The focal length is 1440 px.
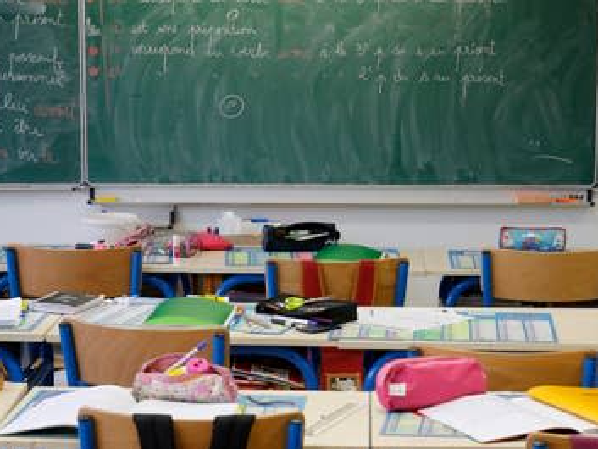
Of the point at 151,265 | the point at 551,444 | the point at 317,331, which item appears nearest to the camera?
the point at 551,444

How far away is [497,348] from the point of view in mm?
4414

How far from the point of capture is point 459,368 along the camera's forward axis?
3592mm

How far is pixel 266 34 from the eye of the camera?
7.53m

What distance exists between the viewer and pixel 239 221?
6.89 metres

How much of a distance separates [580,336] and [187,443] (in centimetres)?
185

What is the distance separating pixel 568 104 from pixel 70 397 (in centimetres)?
447

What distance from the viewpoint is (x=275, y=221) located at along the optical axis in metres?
7.61

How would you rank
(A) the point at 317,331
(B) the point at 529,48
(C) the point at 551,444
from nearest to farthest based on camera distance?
(C) the point at 551,444, (A) the point at 317,331, (B) the point at 529,48

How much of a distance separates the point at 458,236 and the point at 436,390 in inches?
163

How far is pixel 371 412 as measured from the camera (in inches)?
139

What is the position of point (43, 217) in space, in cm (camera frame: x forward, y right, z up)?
(770, -136, 4)

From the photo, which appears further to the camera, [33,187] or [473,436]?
[33,187]

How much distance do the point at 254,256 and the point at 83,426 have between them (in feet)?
10.7

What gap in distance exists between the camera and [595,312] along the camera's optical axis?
4929 millimetres

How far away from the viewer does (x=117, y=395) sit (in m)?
3.60

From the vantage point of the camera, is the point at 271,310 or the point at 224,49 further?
the point at 224,49

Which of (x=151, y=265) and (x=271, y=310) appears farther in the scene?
(x=151, y=265)

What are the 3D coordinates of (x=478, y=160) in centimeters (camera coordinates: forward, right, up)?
(755, 94, 34)

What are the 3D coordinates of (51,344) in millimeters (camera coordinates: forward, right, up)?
(5150, -883, -430)

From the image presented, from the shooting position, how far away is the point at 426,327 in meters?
4.60

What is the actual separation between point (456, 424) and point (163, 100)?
4.45 meters

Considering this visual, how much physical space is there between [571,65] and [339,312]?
329 cm
